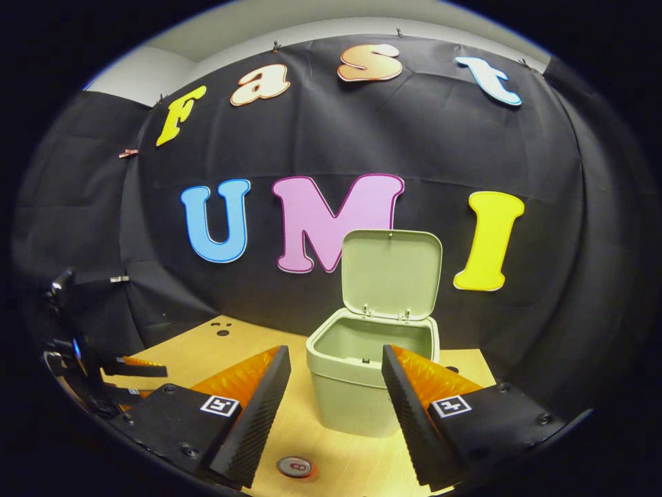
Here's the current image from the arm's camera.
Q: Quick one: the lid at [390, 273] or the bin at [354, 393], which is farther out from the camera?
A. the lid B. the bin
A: A.
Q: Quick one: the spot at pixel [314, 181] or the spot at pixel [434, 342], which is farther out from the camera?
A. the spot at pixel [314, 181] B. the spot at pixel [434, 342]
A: A.
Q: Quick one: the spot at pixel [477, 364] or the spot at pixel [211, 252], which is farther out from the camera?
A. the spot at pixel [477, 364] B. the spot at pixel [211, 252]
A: B.
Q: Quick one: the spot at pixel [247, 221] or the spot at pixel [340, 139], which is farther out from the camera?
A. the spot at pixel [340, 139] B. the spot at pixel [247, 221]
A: B.
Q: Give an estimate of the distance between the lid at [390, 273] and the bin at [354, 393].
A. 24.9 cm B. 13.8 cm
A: A.
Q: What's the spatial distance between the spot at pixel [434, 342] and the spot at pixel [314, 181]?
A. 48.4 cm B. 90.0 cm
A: A.
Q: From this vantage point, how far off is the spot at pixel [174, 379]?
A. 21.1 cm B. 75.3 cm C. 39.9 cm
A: C.
